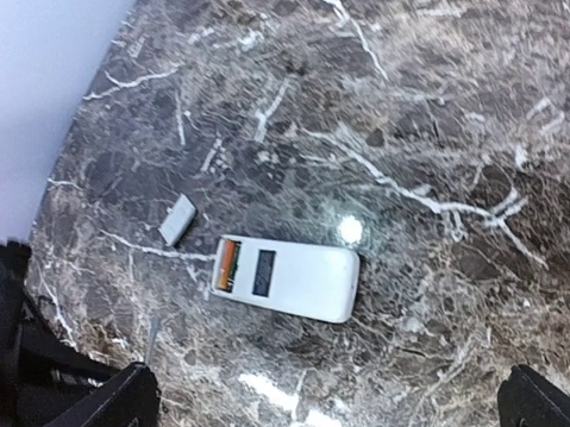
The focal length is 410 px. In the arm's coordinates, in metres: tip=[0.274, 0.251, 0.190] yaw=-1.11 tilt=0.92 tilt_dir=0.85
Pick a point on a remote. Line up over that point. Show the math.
Remote: pixel (299, 281)
Going straight down, the gripper lands at: (457, 357)
Gap right in the picture ≈ -0.109 m
Gap up in the picture ≈ 0.060 m
Picture right, in the arm's axes = (cos(yaw), sin(yaw)) = (cos(-1.11), sin(-1.11)) = (0.445, -0.896)
Picture up, in the arm's axes = (-sin(yaw), cos(yaw)) = (0.896, 0.445)
Move = gap right * picture right + gap up * picture up = -0.109 * (0.445, -0.896) + 0.060 * (0.896, 0.445) = (0.005, 0.124) m
Target = tip + move = (0.274, 0.251) + (0.005, 0.124) = (0.279, 0.375) m
Distance to move = sqrt(0.005^2 + 0.124^2) = 0.124 m
Lined up before moving (within 0.02 m)? 0.124 >= 0.02, so no
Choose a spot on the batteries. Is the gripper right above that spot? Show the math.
Batteries: pixel (227, 265)
Going straight down, the gripper lands at: (457, 357)
Gap right in the picture ≈ -0.184 m
Gap up in the picture ≈ 0.078 m
Picture right, in the arm's axes = (cos(yaw), sin(yaw)) = (cos(-1.11), sin(-1.11)) = (0.445, -0.896)
Picture up, in the arm's axes = (-sin(yaw), cos(yaw)) = (0.896, 0.445)
Move = gap right * picture right + gap up * picture up = -0.184 * (0.445, -0.896) + 0.078 * (0.896, 0.445) = (-0.012, 0.200) m
Target = tip + move = (0.274, 0.251) + (-0.012, 0.200) = (0.262, 0.451) m
Distance to move = sqrt((-0.012)^2 + 0.200^2) = 0.200 m
Lined up (within 0.02 m)? 0.200 >= 0.02, so no
